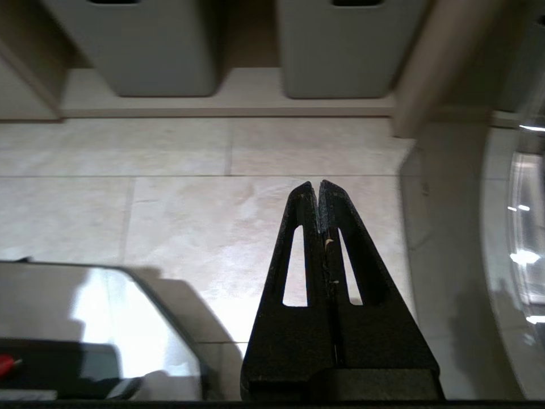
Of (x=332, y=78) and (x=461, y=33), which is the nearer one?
(x=461, y=33)

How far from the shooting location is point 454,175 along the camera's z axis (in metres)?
0.473

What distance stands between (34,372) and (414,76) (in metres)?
0.716

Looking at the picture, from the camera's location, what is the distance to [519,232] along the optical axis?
1.110 ft

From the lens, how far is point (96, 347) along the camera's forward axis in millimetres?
435

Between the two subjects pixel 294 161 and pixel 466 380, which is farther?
pixel 294 161

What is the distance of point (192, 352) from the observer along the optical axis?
43.6cm

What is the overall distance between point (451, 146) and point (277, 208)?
1.186 feet

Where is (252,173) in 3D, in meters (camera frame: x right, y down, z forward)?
(-0.041, -0.065, 0.771)

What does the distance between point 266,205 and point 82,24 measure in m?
0.444

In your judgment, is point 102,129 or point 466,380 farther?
point 102,129

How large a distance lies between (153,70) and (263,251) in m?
0.406

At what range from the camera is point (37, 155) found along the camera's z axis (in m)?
0.797

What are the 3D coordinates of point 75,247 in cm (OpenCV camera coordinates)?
(-38.6, 8.5, 72.7)

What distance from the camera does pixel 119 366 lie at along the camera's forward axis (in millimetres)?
428

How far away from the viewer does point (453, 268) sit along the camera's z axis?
0.484 m

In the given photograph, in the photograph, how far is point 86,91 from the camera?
2.640 ft

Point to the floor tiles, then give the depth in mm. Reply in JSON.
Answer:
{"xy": [176, 210], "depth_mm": 749}
